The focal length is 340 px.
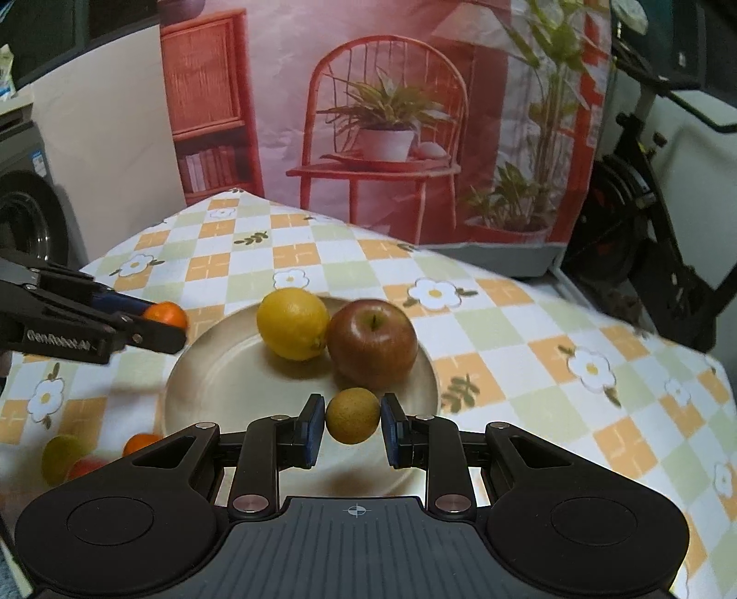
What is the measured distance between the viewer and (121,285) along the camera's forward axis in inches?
14.59

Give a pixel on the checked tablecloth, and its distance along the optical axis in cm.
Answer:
[530, 369], 27.2 cm

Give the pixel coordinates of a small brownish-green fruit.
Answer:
[353, 415]

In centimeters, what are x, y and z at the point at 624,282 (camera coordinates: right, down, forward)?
(97.5, -14.2, 94.2)

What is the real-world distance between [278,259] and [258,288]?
0.196 ft

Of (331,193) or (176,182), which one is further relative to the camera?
(176,182)

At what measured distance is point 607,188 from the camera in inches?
34.10

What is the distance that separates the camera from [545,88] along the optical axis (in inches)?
27.06

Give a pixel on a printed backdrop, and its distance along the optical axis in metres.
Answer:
(369, 115), 0.723 metres

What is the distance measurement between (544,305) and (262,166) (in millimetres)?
705

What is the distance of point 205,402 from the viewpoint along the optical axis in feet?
0.792

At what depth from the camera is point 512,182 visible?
885 millimetres

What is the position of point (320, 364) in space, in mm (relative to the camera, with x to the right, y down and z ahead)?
(-25, 34, 271)

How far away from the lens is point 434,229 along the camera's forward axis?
961mm

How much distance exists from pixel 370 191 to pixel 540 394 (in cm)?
73.8

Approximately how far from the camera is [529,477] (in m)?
0.061

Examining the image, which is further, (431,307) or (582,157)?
(582,157)

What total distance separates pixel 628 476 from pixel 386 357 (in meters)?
0.218

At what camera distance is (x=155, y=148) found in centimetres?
90.5

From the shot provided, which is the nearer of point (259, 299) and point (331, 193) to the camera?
point (259, 299)

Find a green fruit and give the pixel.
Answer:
(60, 456)

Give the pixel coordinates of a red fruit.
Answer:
[85,468]
